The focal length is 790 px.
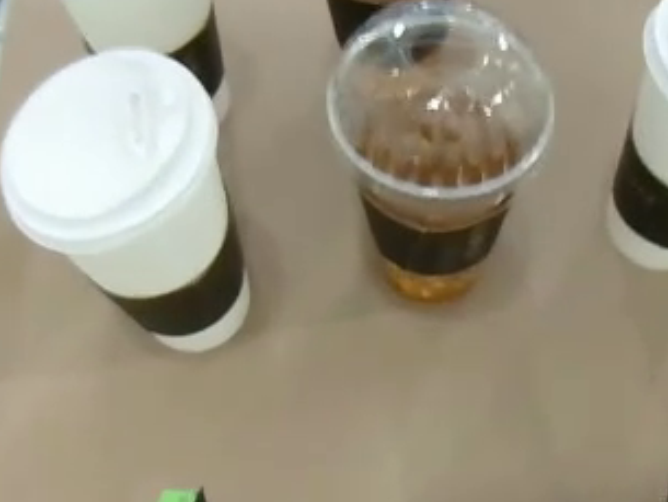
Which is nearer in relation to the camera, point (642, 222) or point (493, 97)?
point (493, 97)

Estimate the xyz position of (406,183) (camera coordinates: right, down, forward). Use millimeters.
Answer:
(26, -25, 293)

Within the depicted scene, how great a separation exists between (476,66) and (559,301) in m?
0.182

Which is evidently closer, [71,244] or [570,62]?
[71,244]

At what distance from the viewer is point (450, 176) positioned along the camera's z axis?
29.4 cm

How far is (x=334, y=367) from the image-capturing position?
1.360 ft

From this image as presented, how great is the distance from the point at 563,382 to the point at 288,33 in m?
0.291

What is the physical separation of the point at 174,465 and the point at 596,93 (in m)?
0.339

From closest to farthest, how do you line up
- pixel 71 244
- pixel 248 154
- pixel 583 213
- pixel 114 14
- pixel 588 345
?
1. pixel 71 244
2. pixel 114 14
3. pixel 588 345
4. pixel 583 213
5. pixel 248 154

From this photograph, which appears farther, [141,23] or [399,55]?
[141,23]

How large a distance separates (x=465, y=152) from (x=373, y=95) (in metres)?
0.040

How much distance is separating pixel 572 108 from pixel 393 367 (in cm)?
20.2

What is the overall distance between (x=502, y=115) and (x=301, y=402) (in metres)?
0.195

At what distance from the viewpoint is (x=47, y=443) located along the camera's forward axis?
410mm

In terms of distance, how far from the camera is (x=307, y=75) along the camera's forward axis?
1.655 feet

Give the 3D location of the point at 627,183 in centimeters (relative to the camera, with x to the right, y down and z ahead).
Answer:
(14.7, -3.5, 38.0)

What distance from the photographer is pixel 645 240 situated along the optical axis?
398 millimetres

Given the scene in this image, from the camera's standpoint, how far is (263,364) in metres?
0.419

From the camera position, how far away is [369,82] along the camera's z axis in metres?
0.293

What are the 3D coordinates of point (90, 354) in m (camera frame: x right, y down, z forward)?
(-0.138, 0.056, 0.431)

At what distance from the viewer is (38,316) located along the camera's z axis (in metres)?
0.445

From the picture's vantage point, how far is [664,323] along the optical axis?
40.7 cm

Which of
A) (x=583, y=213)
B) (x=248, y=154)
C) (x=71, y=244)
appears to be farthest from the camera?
(x=248, y=154)
